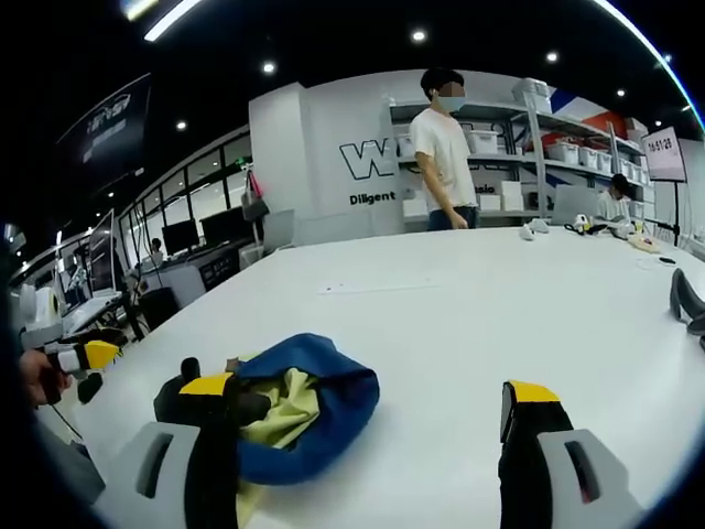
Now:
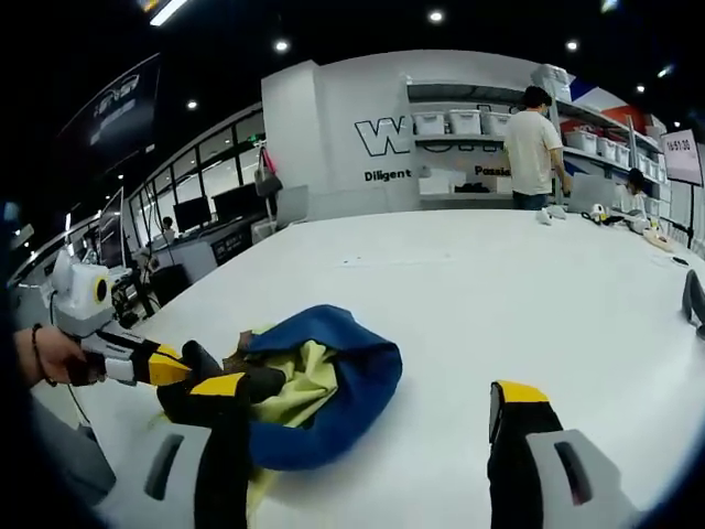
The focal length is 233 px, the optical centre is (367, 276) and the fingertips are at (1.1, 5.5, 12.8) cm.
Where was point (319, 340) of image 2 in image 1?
[301, 367]
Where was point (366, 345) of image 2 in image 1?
[345, 372]
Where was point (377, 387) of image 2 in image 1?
[355, 411]
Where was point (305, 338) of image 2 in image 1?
[288, 366]
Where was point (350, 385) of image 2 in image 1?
[331, 409]
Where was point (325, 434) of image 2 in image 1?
[307, 455]
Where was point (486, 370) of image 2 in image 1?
[468, 390]
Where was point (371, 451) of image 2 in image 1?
[352, 471]
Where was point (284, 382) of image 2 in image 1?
[269, 408]
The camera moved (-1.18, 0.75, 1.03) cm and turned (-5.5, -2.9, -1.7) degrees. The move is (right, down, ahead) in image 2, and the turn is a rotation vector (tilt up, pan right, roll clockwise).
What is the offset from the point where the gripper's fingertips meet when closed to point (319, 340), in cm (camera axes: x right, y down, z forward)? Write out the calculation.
In image 1: (301, 367)
Lens distortion: small
With the camera's turn undone = (301, 367) rotated by (5.5, 2.9, 1.7) degrees = (313, 339)
Parallax in x = 313 - 319 = -6 px, too small to triangulate
Depth by eye: about 23.0 cm
Right of the camera: about -4.9 cm
Down from the camera: about 6.6 cm
Offset = (right, down, depth) - fingertips = (-4.9, 6.6, 23.0) - (1.1, 5.5, 12.8) = (-6.0, 1.1, 10.2) cm
Between the fingers? no
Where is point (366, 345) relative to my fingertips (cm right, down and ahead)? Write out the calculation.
In image 1: (345, 372)
Lens distortion: too large to triangulate
Depth by eye: about 21.5 cm
Right of the camera: about -0.1 cm
Down from the camera: about 6.6 cm
Offset = (right, down, depth) - fingertips = (-0.1, 6.6, 21.5) - (1.1, 5.5, 12.8) = (-1.2, 1.1, 8.7) cm
Between the fingers? no
